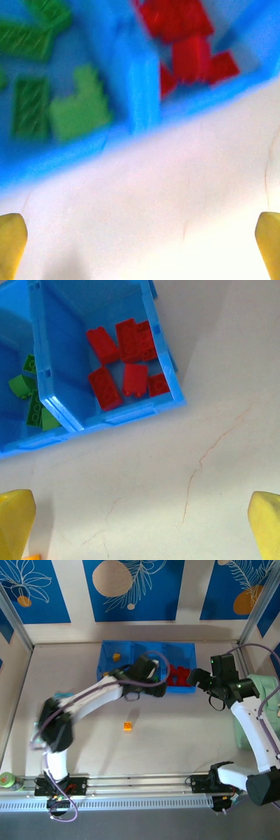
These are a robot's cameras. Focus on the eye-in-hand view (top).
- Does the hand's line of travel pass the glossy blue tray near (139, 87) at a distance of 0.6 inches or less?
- no
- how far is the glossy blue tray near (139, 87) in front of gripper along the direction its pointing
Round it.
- About 0.10 meters, forward only.
